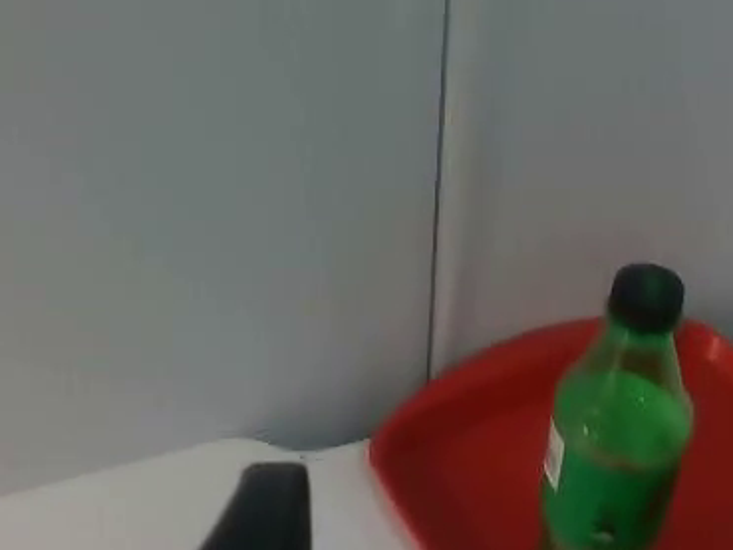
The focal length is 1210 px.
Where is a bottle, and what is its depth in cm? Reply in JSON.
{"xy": [620, 425], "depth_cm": 53.9}
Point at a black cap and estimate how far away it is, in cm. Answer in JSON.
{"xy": [646, 292], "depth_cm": 50.7}
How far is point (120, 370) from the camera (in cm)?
69.2
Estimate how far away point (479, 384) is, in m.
0.759
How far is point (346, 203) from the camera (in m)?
0.671
